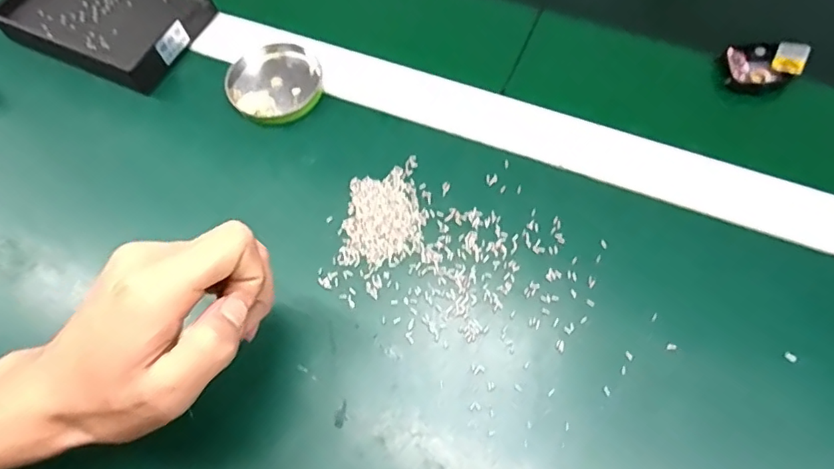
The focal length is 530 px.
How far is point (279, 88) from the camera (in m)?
0.38
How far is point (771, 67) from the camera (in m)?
0.37
